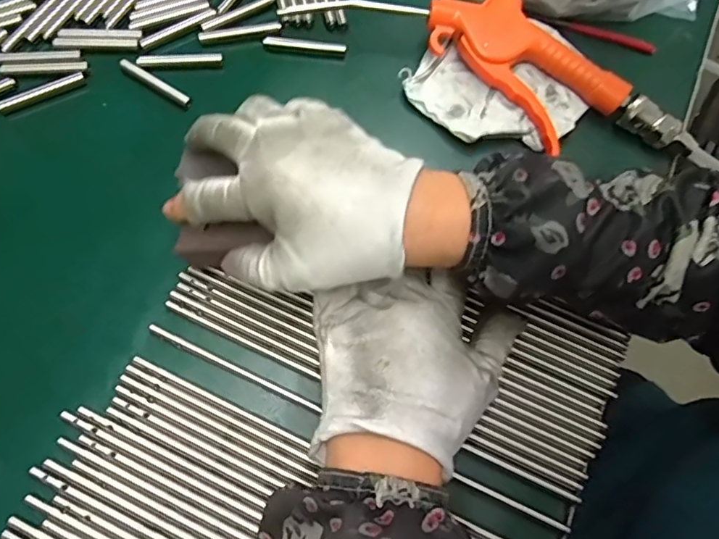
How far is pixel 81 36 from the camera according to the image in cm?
35.1

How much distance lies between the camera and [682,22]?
400 millimetres

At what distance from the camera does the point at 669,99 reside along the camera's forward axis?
0.434 m

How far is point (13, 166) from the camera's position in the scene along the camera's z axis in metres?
0.326

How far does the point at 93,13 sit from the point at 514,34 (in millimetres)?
296

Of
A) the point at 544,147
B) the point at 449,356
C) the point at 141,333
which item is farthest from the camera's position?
the point at 544,147

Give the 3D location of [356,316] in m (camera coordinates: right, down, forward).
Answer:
(-0.002, 0.025, 0.277)

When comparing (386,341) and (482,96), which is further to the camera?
(482,96)

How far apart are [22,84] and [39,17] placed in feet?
0.185

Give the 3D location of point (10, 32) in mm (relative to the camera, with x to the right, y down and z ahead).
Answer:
(-245, -166, 349)

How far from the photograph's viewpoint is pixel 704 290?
261mm

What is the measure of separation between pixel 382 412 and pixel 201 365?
113mm

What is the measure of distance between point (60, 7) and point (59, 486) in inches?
12.58

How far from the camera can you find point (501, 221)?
24.3 cm

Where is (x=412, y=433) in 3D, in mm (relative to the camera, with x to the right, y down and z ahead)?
(24, 75, 243)

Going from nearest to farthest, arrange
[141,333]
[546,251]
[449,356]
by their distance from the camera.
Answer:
[546,251], [449,356], [141,333]

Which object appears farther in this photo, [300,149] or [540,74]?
[540,74]

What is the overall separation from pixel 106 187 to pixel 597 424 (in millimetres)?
329

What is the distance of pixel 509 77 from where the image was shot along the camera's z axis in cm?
34.0

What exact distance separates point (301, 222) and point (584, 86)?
0.232 metres

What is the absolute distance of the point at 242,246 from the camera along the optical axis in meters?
0.269

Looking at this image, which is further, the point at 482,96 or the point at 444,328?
the point at 482,96

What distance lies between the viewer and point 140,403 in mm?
286
